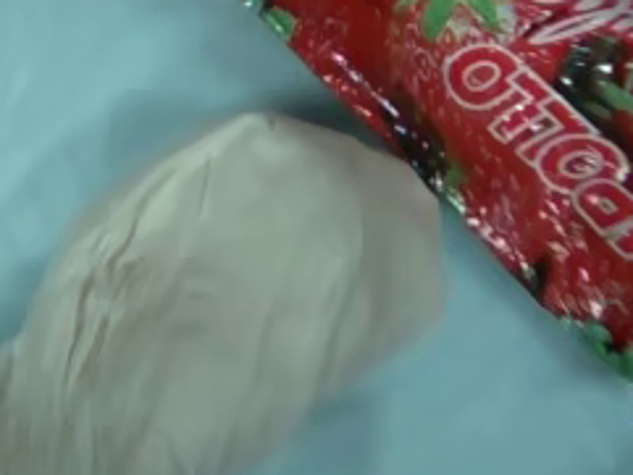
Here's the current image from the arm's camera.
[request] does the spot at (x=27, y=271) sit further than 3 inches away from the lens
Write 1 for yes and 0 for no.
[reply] 1
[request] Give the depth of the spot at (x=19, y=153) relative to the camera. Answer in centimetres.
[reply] 11.1
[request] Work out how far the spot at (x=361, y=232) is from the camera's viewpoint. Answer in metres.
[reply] 0.109
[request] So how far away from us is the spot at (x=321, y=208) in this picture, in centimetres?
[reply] 10.7
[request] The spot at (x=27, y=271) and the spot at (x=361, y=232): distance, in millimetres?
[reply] 47
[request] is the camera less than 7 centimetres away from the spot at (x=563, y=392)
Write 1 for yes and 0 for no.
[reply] 0
